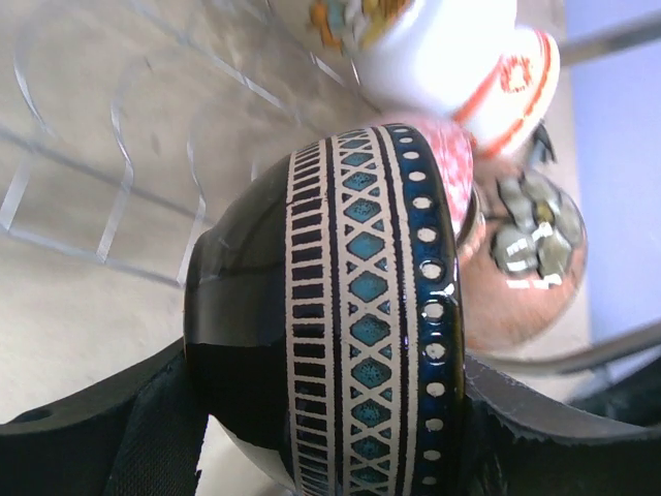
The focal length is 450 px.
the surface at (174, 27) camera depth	26.6 cm.
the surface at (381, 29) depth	22.0 cm.
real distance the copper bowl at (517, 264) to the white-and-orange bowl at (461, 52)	12.4 cm.
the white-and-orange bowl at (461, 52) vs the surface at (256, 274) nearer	The surface at (256, 274).
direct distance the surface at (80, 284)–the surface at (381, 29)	20.2 cm.
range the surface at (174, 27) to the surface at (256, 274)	23.3 cm.
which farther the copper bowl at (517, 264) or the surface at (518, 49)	The surface at (518, 49).
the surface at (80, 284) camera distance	23.3 cm.
